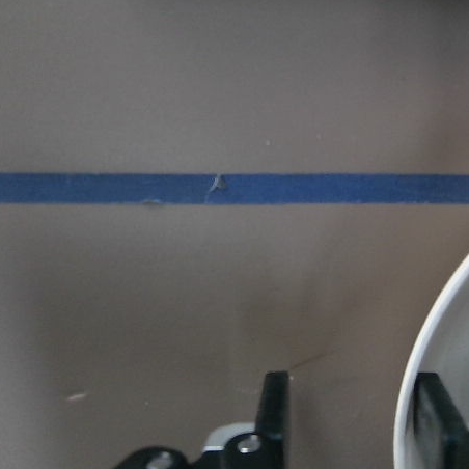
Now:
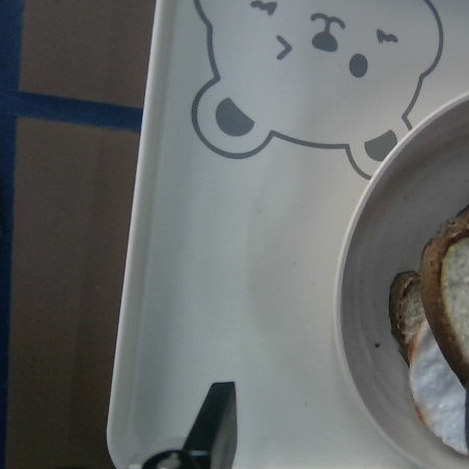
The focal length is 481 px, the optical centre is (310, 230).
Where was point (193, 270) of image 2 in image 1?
out of view
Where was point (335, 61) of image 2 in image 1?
out of view
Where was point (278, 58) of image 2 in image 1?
out of view
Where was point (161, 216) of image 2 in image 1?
out of view
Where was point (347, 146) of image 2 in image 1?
out of view
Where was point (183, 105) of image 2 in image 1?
out of view
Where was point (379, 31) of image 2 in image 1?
out of view
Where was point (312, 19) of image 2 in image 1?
out of view
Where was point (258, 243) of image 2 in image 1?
out of view
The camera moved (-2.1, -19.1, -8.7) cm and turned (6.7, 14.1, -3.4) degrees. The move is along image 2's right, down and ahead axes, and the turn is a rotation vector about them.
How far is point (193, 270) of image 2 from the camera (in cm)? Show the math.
In image 1: out of view, so can't triangulate
Depth ~ 21.1 cm
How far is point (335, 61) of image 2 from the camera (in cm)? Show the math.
In image 1: out of view, so can't triangulate
Depth ~ 21.6 cm
